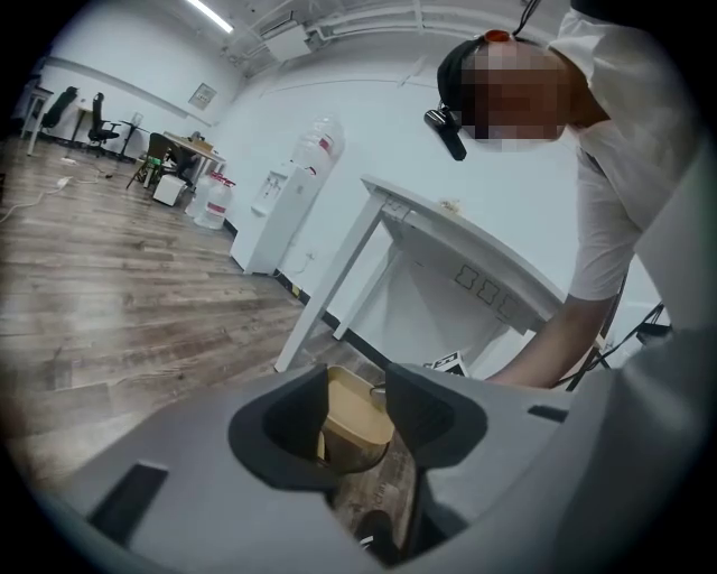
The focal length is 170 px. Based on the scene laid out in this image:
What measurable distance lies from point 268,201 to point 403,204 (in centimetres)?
101.1

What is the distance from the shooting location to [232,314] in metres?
0.699

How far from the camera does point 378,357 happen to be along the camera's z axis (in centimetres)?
101.6

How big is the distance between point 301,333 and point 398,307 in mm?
628

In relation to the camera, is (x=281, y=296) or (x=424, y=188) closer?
(x=424, y=188)

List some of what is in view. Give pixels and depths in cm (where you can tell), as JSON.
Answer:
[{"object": "water dispenser", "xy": [297, 196]}, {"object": "white table", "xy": [471, 242], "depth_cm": 36.4}, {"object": "container", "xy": [356, 424]}]

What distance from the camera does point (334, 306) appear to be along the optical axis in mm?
1138

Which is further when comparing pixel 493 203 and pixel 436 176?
pixel 436 176

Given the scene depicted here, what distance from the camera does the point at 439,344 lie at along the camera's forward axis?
895 mm

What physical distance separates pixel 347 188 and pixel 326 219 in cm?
26.9

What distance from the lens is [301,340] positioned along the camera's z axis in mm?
531

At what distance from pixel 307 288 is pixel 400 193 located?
987 millimetres

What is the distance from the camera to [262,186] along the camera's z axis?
104.7cm

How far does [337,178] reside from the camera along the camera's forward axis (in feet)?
3.763

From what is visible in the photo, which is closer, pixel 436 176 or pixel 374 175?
pixel 436 176

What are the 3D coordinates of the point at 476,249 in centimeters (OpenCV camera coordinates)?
(29.3, -8.4, 35.9)

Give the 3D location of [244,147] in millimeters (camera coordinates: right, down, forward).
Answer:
(-1567, -1902, 1701)

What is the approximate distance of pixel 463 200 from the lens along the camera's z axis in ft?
2.797
